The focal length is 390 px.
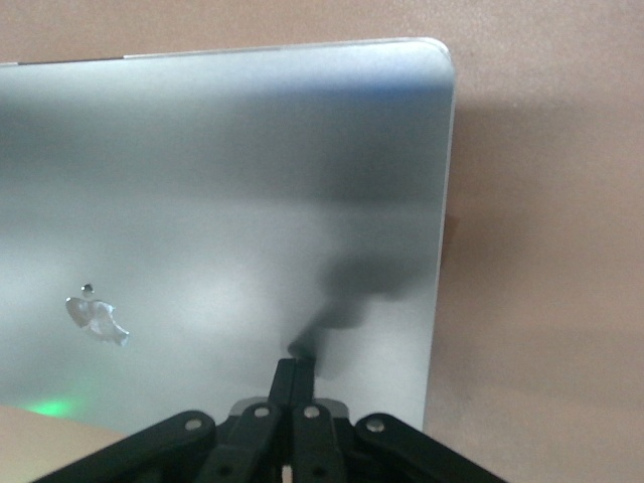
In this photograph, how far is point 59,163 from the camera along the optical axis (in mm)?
178

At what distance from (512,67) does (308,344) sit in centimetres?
13.6

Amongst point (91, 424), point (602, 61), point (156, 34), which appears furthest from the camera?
point (91, 424)

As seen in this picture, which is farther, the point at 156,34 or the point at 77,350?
the point at 77,350

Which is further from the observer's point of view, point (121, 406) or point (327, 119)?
point (121, 406)

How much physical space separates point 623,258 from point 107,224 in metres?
0.217

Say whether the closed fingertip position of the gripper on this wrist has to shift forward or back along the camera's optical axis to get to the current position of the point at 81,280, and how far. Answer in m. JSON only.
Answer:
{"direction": "forward", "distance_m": 0.038}

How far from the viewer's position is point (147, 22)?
15.2 centimetres

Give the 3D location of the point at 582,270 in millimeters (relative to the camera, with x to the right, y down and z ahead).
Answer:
(97, 10, 145)

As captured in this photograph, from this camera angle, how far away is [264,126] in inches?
5.76

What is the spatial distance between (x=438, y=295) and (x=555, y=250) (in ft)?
0.155

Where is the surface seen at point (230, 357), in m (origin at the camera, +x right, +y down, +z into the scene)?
(-0.047, 0.058, 0.195)

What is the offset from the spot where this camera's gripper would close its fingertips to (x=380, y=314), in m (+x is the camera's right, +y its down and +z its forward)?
(0.034, -0.030, 0.000)

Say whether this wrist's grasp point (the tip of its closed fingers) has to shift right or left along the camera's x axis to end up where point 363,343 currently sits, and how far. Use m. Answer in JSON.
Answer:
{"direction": "right", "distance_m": 0.028}

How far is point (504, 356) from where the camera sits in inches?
6.52

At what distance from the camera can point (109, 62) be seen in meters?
0.154

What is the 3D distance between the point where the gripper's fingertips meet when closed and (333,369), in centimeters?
2.3

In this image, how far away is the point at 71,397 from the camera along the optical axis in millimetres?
244

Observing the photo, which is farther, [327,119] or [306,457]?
[327,119]

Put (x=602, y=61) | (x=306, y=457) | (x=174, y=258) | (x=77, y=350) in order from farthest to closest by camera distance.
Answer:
1. (x=77, y=350)
2. (x=174, y=258)
3. (x=602, y=61)
4. (x=306, y=457)

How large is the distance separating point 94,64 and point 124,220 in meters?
0.066

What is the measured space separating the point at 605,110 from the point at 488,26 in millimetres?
47

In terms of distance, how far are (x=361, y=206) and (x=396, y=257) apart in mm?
24

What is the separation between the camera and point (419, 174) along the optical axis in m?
0.138

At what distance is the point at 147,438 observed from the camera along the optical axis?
10.3 cm

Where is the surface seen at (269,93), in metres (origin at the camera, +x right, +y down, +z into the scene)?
(-0.020, -0.055, 0.141)

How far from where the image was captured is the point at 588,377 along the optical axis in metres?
0.160
